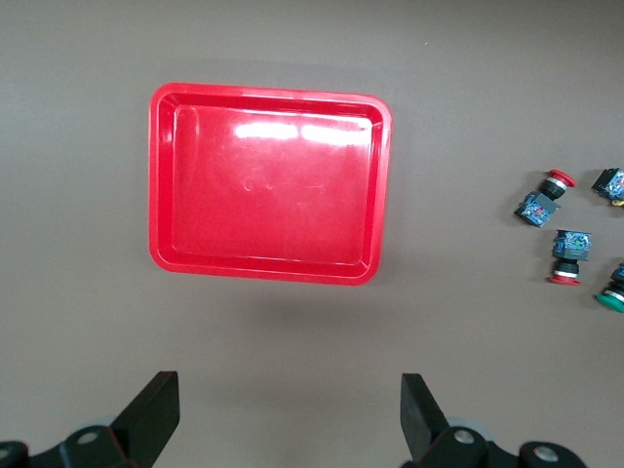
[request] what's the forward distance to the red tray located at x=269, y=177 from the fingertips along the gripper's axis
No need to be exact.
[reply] 0.40 m
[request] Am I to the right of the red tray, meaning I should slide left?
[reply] yep
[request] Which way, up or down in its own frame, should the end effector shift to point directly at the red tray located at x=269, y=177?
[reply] up
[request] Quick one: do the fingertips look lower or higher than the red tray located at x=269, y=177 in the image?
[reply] lower
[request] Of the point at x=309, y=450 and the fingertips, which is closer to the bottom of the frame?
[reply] the point at x=309, y=450
